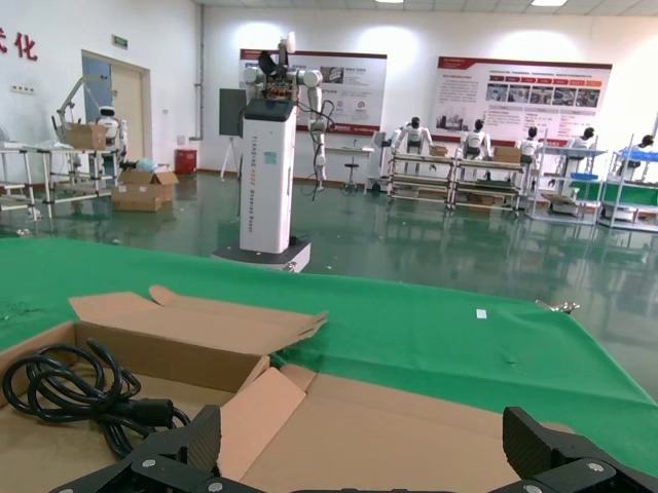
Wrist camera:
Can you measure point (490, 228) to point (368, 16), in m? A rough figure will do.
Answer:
My estimate is 3.84 meters.
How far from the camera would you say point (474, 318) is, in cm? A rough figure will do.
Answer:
The camera is 67 centimeters from point (474, 318).
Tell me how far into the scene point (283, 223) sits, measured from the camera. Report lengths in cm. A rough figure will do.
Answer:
About 266 centimeters from the camera.
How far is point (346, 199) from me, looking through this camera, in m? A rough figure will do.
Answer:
6.07 meters, roughly.
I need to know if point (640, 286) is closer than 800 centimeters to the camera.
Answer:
yes
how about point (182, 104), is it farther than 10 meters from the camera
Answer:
no
